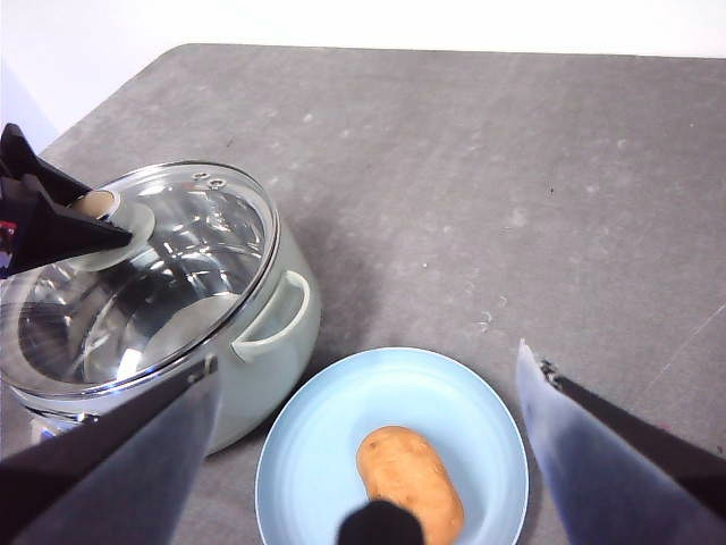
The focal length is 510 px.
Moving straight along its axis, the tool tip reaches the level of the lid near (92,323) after 30.9 cm.
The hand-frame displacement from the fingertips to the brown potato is 2.0 cm to the right, 17.0 cm down and 14.9 cm forward.
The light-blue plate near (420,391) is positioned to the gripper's right.
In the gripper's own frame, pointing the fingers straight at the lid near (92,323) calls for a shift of 25.6 cm to the left and 14.3 cm down.
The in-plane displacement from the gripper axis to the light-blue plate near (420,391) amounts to 4.1 cm to the right and 17.5 cm down.
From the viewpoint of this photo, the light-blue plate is 42.5 cm away.
